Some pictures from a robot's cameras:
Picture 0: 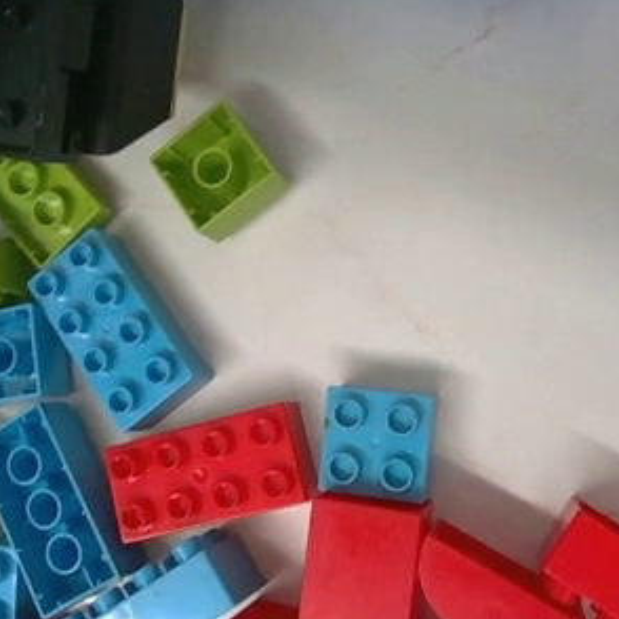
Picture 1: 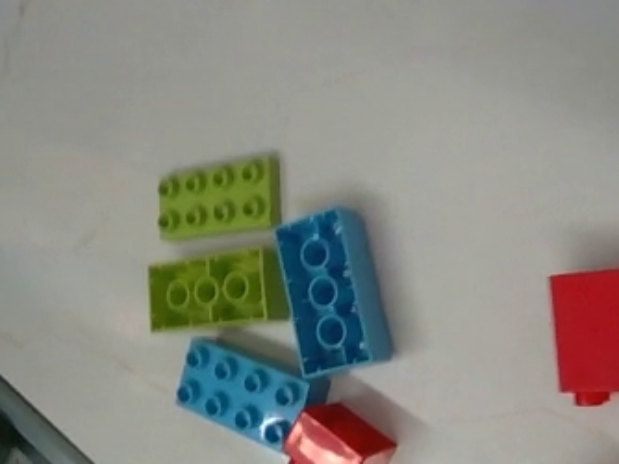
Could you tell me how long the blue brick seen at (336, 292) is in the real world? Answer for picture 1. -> About 6.3 cm.
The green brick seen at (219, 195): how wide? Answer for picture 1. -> Just about 3.3 cm.
